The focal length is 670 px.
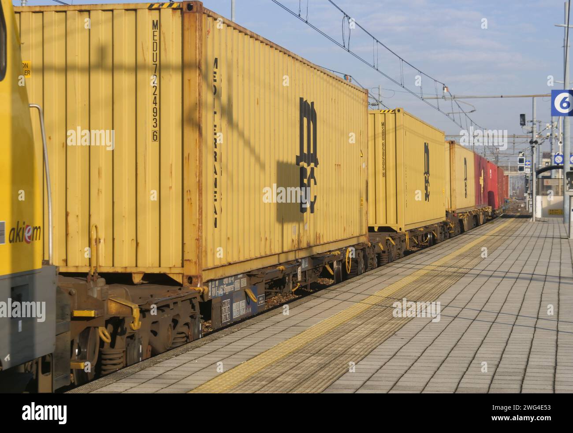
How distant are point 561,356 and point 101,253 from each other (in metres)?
5.13

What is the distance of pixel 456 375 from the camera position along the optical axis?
6.30 m

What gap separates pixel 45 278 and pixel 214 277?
10.4 ft

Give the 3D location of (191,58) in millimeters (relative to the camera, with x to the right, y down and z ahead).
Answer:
(-1041, -1737, 7324)

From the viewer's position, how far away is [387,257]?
57.4 ft

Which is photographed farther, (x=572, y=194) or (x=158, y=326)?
(x=572, y=194)

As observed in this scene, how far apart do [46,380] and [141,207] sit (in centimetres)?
269

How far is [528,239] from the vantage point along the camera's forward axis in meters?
24.8

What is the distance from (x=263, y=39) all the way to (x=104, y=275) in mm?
4179

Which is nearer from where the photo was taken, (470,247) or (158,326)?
(158,326)

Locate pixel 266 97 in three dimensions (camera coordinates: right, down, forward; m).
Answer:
(-0.29, -1.75, 9.77)

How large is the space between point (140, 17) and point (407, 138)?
12.1m

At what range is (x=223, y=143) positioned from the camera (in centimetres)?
820

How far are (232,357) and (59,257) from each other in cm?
228

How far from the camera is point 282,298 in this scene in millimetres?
13344

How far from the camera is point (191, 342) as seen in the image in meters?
7.97

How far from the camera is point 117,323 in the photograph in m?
6.79

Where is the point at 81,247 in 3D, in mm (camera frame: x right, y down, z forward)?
(-2314, 353, 7504)

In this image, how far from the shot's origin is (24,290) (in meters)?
4.63

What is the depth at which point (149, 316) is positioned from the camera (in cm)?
703

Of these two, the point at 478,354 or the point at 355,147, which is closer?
the point at 478,354

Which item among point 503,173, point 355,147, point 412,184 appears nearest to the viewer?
point 355,147

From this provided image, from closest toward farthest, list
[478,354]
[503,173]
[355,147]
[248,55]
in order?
1. [478,354]
2. [248,55]
3. [355,147]
4. [503,173]
